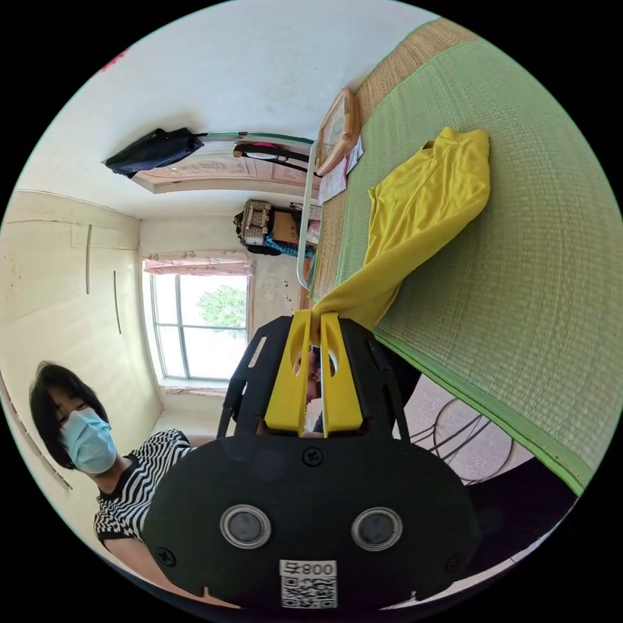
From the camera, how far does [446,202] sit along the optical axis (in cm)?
22.8

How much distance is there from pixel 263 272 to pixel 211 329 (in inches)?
59.51

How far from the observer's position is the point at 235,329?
10.663 feet

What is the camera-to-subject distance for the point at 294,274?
2.990 metres

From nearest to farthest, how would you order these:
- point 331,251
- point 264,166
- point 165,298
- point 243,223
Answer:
point 331,251 < point 264,166 < point 243,223 < point 165,298

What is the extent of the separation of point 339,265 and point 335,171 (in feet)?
1.559

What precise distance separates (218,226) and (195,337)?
7.057ft

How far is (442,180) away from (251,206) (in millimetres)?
2314

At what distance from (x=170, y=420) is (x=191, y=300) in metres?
2.739

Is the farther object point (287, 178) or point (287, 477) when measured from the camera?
point (287, 178)

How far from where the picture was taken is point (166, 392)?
2988mm

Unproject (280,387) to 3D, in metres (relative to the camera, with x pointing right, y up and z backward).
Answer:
(-0.014, -0.029, -0.071)

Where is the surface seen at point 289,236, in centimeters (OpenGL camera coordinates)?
(-33.3, 106.6, -232.1)

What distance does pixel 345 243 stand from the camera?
2.056 ft

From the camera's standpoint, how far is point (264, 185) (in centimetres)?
172.5

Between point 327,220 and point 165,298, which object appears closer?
point 327,220

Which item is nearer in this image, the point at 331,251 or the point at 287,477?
the point at 287,477

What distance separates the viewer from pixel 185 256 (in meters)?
2.502

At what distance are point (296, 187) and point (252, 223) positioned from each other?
0.697 metres

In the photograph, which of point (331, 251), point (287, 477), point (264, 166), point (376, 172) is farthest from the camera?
point (264, 166)

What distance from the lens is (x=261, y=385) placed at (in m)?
0.071

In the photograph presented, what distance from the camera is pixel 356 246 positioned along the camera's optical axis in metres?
0.551

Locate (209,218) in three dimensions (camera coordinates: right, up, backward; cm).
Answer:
(-170.6, 158.4, -244.6)
